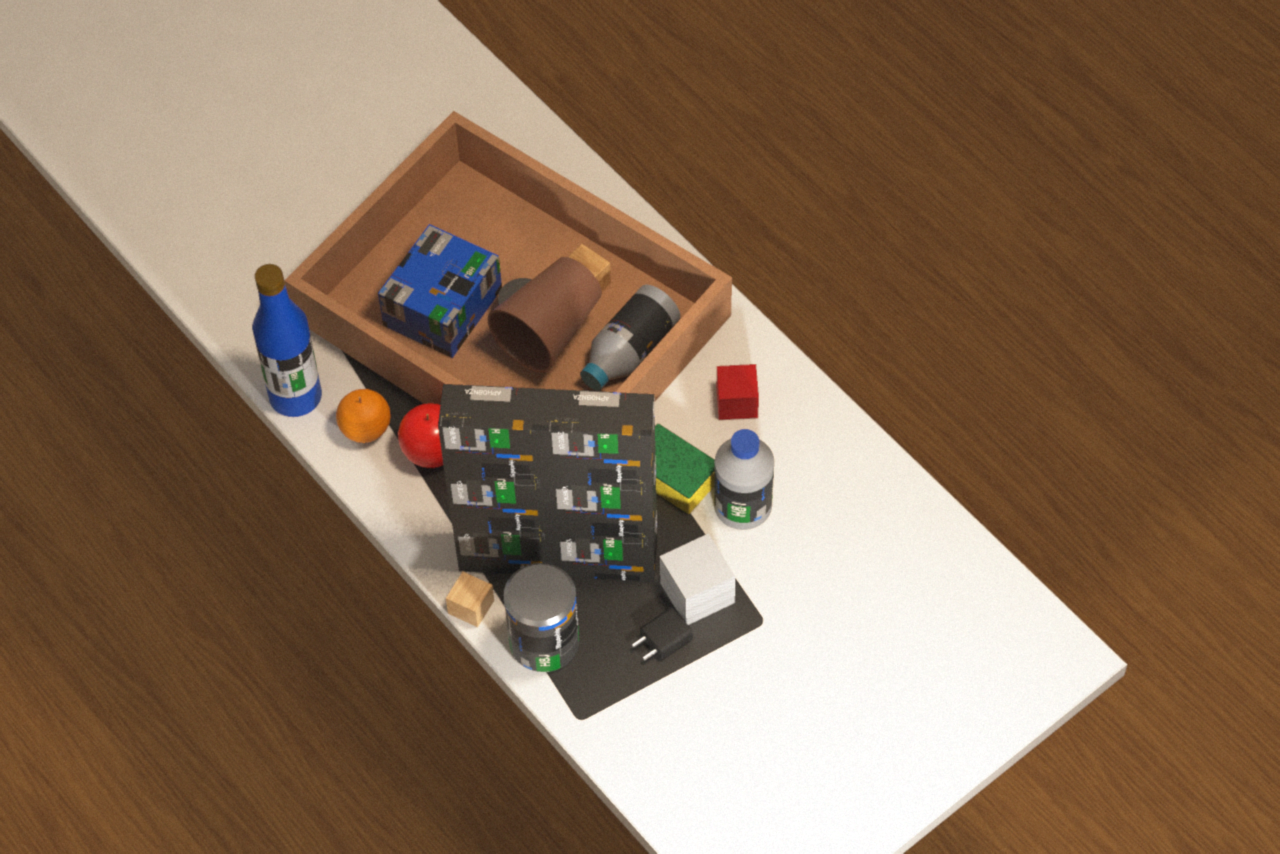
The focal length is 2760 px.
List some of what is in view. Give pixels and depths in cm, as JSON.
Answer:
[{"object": "can", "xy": [541, 617], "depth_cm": 280.8}]

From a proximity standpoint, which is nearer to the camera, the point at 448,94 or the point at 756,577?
the point at 756,577

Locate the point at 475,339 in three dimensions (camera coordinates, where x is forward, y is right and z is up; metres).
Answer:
(3.120, -0.186, 0.099)

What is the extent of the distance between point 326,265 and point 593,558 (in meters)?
0.48

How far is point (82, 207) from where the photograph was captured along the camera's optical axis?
323.3cm

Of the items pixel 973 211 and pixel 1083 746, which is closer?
pixel 1083 746

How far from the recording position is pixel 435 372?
3.01 metres

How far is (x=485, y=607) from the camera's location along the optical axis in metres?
2.92

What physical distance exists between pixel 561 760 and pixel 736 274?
84.7 centimetres

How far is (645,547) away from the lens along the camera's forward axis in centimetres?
289.2

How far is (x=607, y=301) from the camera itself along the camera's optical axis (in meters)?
3.15

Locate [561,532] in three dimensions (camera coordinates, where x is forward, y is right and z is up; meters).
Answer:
(2.877, -0.082, -0.110)

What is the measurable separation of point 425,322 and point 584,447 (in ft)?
1.35

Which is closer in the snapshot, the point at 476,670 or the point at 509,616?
the point at 509,616

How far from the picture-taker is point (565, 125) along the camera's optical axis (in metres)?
3.29

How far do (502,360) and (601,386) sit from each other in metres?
0.13

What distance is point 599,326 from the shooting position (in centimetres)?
312.7

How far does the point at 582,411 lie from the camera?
2.72 m
